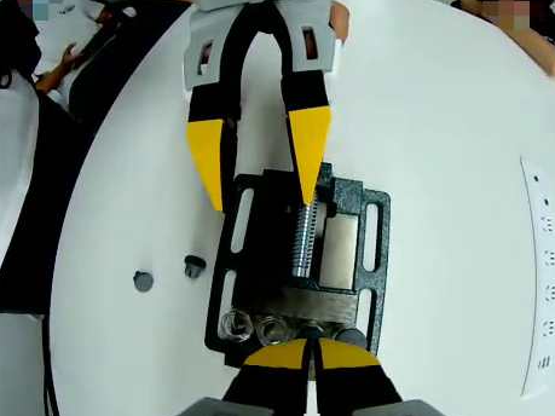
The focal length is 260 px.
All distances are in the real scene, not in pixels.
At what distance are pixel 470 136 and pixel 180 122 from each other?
1.088ft

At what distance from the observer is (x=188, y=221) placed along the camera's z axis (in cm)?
22.3

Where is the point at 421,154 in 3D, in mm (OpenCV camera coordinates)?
(140, -55, 221)

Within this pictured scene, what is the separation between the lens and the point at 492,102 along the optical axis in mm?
239

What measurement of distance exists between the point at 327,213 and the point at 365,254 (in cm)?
4.7

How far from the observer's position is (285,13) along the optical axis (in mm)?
116

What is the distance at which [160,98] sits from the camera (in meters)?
0.288

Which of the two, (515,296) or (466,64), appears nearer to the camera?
(515,296)

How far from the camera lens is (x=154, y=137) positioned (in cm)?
26.5

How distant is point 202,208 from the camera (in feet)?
0.740

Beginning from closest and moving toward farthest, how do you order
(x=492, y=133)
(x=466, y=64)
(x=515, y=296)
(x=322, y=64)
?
(x=322, y=64) < (x=515, y=296) < (x=492, y=133) < (x=466, y=64)

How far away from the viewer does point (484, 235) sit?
0.186 metres

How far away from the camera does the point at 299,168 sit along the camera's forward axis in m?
0.123

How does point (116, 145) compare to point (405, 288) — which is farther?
point (116, 145)

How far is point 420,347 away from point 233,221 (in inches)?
7.49

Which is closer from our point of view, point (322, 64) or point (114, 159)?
point (322, 64)

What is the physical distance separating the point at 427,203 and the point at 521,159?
0.178m

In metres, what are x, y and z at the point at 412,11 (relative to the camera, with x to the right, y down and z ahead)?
(0.235, -0.378, 0.324)

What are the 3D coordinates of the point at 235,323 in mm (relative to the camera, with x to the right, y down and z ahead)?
(-27, 69, 143)

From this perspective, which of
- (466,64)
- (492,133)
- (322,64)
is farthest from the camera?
(466,64)

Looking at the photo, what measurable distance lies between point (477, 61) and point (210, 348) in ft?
1.720

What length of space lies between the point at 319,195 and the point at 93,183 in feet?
0.894

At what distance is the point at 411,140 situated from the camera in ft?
0.745
